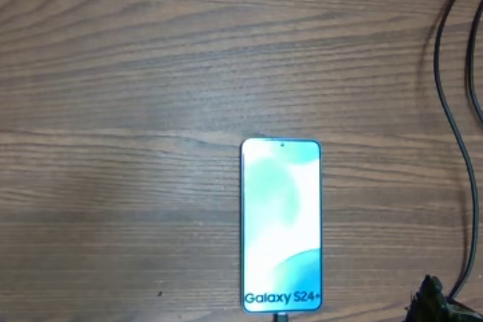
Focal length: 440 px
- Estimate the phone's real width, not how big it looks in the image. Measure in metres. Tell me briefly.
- Something like 0.074 m.
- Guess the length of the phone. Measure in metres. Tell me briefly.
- 0.157 m end to end.
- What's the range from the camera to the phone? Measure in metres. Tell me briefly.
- Approximately 0.401 m.
